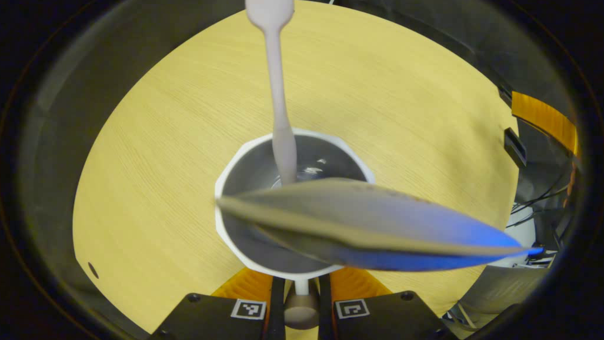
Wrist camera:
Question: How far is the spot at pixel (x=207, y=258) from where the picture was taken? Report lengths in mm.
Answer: 191mm

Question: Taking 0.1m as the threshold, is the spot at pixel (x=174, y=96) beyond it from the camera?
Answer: yes

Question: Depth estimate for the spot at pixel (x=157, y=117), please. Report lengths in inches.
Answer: 9.1in

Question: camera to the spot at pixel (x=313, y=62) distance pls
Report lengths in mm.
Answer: 263mm

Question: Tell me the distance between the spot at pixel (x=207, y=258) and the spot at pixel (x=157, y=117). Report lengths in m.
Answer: 0.260m

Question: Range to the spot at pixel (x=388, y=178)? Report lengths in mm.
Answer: 223mm

